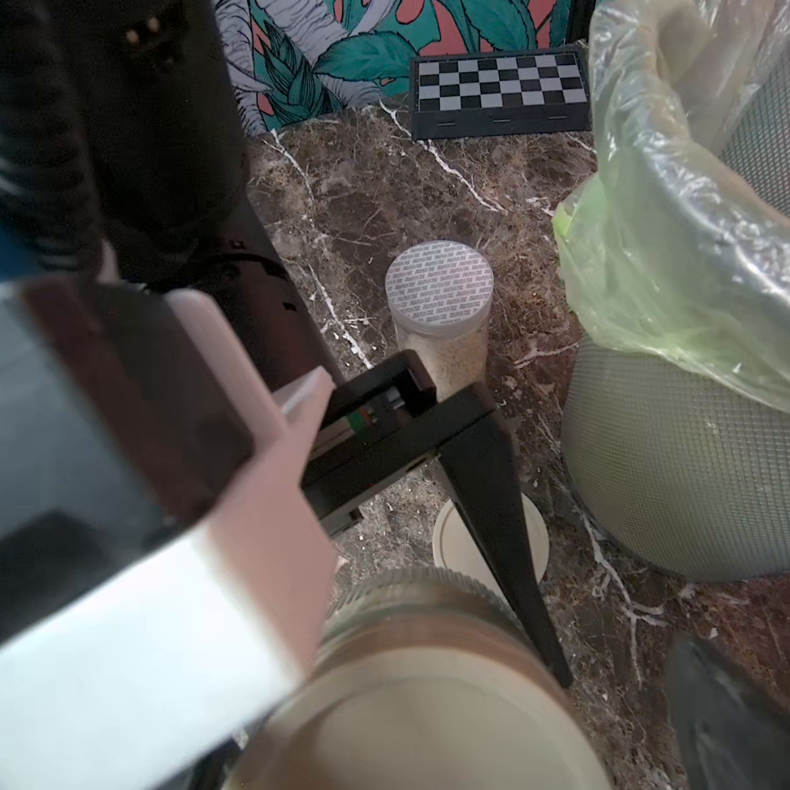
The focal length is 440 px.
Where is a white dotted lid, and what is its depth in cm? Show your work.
Location: (440, 281)
Opposite edges: (386, 280), (491, 295)
Size in the image = sqrt((491 - 386)^2 + (295 - 280)^2) = 106 px
Real size ≈ 8.2 cm
Distance = focal length * real size / size in the image = 440 * 8.2 / 106 = 34.0 cm
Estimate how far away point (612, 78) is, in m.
0.16
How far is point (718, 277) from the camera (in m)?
0.13
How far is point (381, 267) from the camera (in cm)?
51.1
